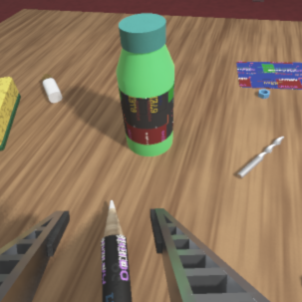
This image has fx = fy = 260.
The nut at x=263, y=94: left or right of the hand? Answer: right
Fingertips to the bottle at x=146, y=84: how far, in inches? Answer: 3.5
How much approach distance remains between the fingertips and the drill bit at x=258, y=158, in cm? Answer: 7.7
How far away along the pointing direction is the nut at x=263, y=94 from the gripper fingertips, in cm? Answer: 14.1
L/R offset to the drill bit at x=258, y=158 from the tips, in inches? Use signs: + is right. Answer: 4.4
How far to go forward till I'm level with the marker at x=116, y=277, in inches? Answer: 0.3
